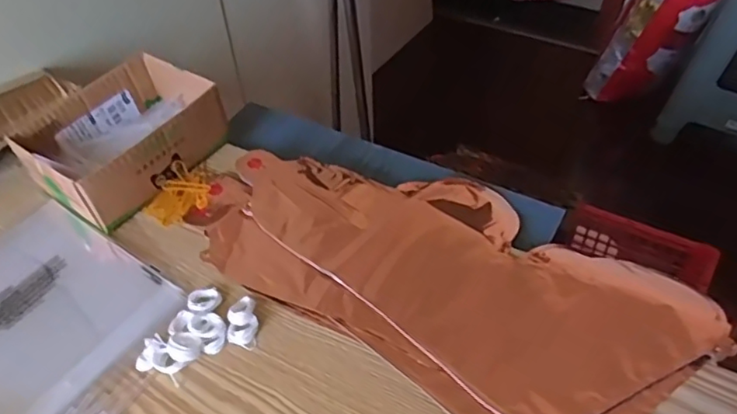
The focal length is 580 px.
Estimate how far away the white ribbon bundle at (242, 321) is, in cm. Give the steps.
Opposite edges: (245, 295), (245, 347)
Real span ~ 4.4 cm
Span in pixels = 347 - 295 = 52 px
Depth = focal length * real span / span in pixels = 580 * 4.4 / 52 = 49.1 cm
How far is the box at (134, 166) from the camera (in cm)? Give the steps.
Opposite edges: (52, 197), (205, 77)
Real span ~ 20.5 cm
Span in pixels = sqrt((205 - 52)**2 + (197 - 77)**2) = 194 px
Depth = focal length * real span / span in pixels = 580 * 20.5 / 194 = 61.3 cm
